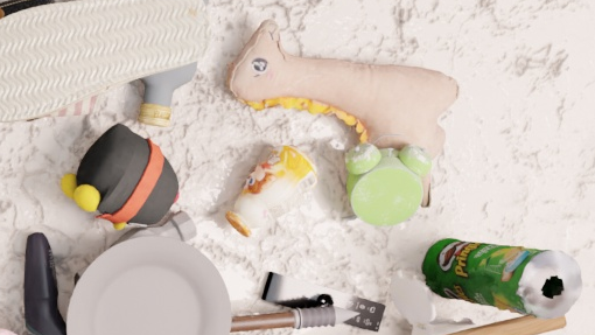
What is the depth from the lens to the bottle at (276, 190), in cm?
117.7
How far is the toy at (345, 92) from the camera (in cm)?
118.7
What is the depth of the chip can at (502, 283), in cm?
117.1
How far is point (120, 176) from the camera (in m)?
1.076
